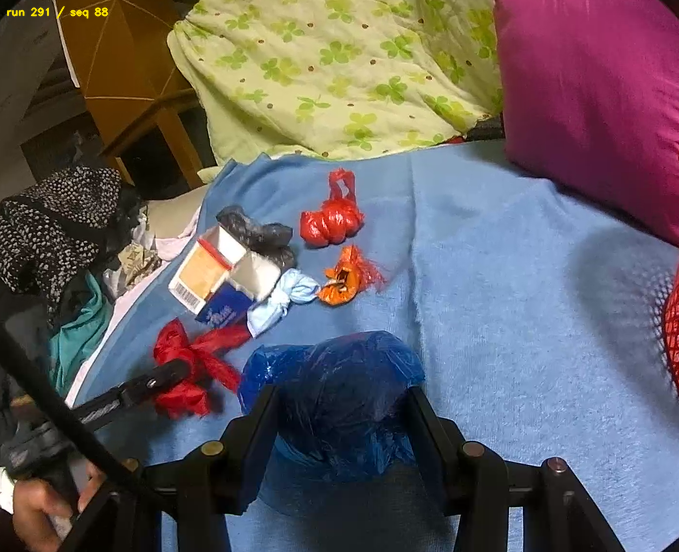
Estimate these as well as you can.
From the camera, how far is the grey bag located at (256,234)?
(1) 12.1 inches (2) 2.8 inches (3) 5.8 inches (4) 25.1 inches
(1) 12.1 inches
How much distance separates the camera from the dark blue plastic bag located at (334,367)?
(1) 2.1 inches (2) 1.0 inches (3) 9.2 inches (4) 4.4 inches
(4) 4.4 inches
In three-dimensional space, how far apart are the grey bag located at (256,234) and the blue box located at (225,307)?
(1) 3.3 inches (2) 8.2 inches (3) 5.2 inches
(1) 3.3 inches
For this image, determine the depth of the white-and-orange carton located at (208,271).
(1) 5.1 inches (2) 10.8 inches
(2) 10.8 inches
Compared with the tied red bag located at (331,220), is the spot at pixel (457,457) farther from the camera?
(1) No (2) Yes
(1) No
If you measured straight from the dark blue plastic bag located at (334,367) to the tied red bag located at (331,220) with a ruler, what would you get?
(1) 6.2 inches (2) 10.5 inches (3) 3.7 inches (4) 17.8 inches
(2) 10.5 inches
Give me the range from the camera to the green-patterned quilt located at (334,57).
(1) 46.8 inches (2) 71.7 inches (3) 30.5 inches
(3) 30.5 inches
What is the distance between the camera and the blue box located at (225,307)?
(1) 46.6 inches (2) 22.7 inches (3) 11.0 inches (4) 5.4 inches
(3) 11.0 inches
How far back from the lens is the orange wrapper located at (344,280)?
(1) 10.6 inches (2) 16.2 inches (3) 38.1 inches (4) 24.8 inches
(1) 10.6 inches
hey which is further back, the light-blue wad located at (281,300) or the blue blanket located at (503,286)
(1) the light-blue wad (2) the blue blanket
(1) the light-blue wad
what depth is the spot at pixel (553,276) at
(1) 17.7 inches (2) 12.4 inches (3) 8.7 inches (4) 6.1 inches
(3) 8.7 inches
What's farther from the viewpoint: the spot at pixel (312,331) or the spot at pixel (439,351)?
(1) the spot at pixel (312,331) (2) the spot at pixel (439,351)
(1) the spot at pixel (312,331)
